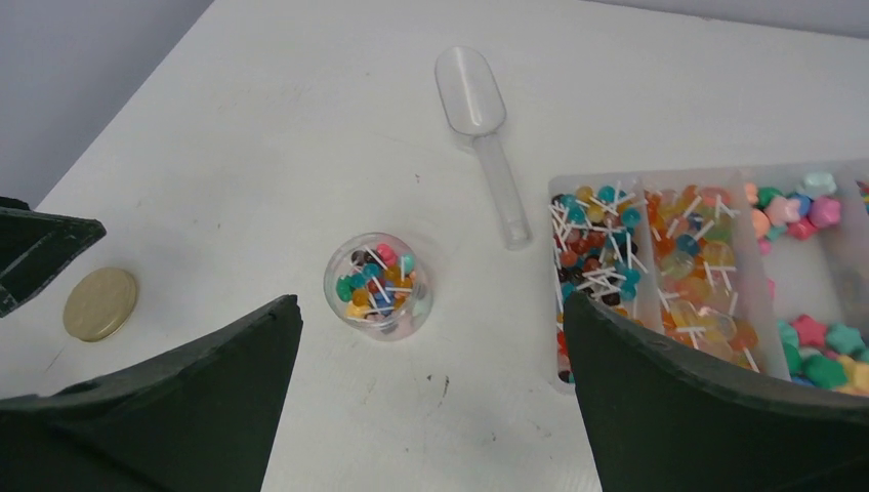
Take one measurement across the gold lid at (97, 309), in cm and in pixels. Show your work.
Actual size ~ 8.4 cm
Edges: (82, 340), (118, 269)
Size in pixels = sqrt((118 - 82)**2 + (340 - 269)**2) = 80 px
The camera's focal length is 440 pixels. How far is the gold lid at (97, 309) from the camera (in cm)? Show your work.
Depth = focal length * actual size / size in pixels = 440 * 8.4 / 80 = 46.2 cm
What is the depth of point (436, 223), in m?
0.443
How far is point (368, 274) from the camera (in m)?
0.377
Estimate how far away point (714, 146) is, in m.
0.411
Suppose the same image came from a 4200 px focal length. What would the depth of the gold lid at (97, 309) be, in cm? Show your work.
Depth = focal length * actual size / size in pixels = 4200 * 8.4 / 80 = 441.0 cm
